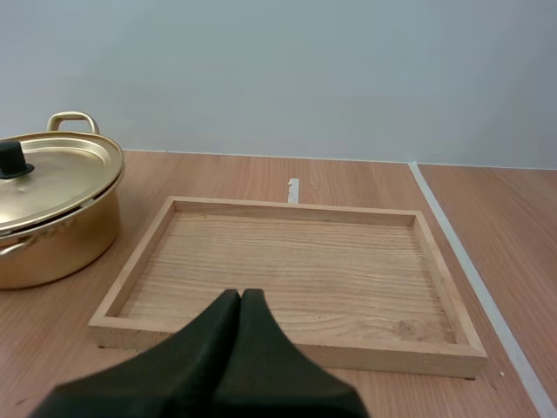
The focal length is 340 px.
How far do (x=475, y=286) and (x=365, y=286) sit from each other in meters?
0.100

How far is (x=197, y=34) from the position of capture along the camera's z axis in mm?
392

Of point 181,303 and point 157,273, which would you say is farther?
point 157,273

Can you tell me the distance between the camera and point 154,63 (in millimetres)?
416

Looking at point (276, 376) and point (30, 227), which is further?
point (30, 227)

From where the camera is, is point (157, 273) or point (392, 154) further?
point (392, 154)

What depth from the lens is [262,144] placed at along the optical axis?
47.5cm

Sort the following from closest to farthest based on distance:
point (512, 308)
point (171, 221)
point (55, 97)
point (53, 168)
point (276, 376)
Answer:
1. point (276, 376)
2. point (512, 308)
3. point (53, 168)
4. point (171, 221)
5. point (55, 97)

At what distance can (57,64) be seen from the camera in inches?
16.71

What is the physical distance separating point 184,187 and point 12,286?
0.645 feet

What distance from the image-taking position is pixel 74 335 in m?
0.245

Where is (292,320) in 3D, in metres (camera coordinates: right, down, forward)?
(0.009, 0.080, 0.249)

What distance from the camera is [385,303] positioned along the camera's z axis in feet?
0.863

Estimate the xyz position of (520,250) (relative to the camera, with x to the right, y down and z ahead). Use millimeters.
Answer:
(236, 37, 329)

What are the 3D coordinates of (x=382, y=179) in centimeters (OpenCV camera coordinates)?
(13.2, -4.2, 43.7)

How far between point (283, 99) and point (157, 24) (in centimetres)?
17.0

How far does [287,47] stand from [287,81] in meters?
0.040

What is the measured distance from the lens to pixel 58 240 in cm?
26.1

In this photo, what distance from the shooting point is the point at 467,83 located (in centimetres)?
40.5

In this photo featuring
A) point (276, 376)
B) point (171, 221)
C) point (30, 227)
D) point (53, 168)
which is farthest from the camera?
point (171, 221)

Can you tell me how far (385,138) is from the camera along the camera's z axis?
1.500ft

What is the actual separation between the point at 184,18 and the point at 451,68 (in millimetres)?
317

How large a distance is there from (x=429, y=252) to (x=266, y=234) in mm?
149
